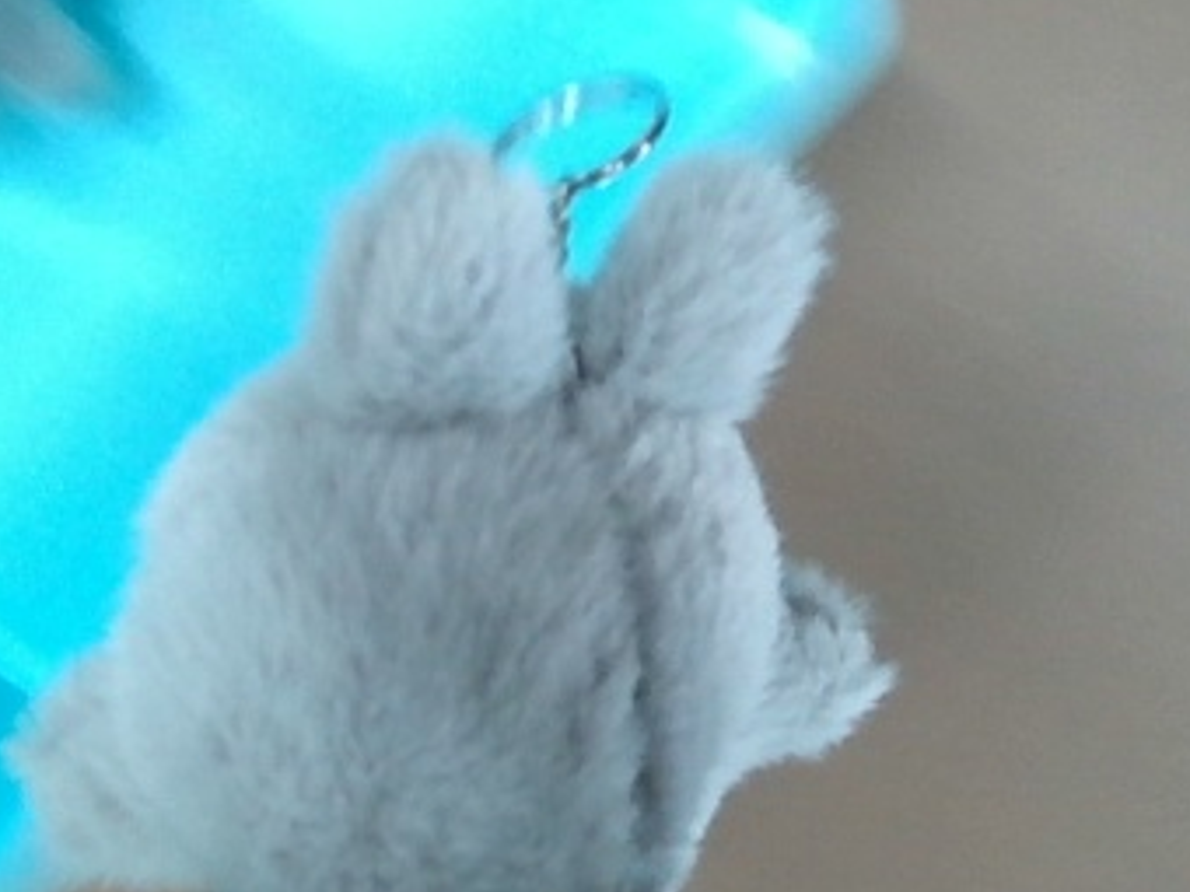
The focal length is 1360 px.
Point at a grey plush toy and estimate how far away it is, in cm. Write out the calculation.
Pixel: (442, 669)
Endpoints: (215, 417), (722, 796)
Apparent size = sqrt((722 - 215)^2 + (796 - 417)^2) = 633 px
Actual size: about 5.8 cm
Depth = focal length * actual size / apparent size = 1360 * 5.8 / 633 = 12.5 cm
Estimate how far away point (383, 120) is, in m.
0.35
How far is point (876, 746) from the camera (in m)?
0.41
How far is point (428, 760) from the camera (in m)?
0.12
